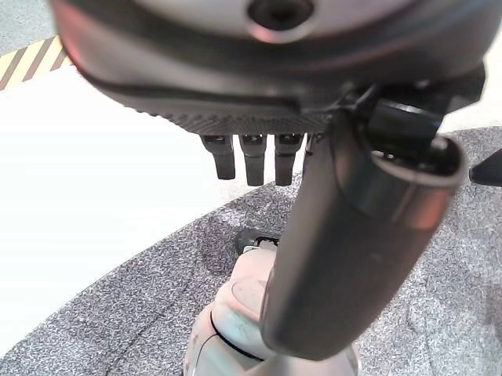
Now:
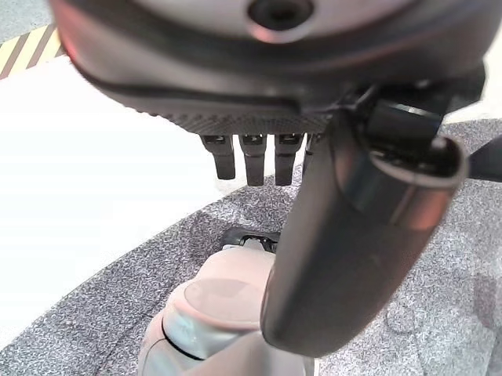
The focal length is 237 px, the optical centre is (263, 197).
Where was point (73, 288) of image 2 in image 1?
[88, 285]
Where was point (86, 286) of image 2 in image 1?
[101, 283]
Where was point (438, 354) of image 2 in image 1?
[450, 362]
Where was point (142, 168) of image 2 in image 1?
[159, 169]
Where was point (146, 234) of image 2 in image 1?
[161, 233]
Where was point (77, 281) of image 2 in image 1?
[92, 279]
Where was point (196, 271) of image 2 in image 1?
[210, 271]
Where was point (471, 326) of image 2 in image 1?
[483, 334]
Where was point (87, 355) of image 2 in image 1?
[99, 353]
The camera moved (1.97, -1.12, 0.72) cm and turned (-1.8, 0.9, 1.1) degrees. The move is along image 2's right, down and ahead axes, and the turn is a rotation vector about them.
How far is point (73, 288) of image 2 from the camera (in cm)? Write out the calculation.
In image 1: (88, 285)
Lens distortion: small
With the camera's turn undone = (88, 285) rotated by (1.8, -0.9, -1.1) degrees = (86, 281)
Shift in x = 86 − 73 = 13 px
Pixels from centre = 86 − 263 = -177 px
Depth = (focal length × move right − pixels from centre × move ahead) ÷ shift = (237 × 1.97 − (-177) × 0.72) ÷ 13 = (466.89 − (-127.44)) ÷ 13 = 594.33 ÷ 13 = 45.7 cm
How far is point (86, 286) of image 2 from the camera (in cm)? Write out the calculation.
In image 1: (101, 283)
Lens distortion: small
With the camera's turn undone = (101, 283) rotated by (1.8, -0.9, -1.1) degrees = (99, 279)
Shift in x = 99 − 86 = 13 px
Pixels from centre = 99 − 263 = -164 px
Depth = (focal length × move right − pixels from centre × move ahead) ÷ shift = (237 × 1.97 − (-164) × 0.72) ÷ 13 = (466.89 − (-118.08)) ÷ 13 = 584.97 ÷ 13 = 45.0 cm
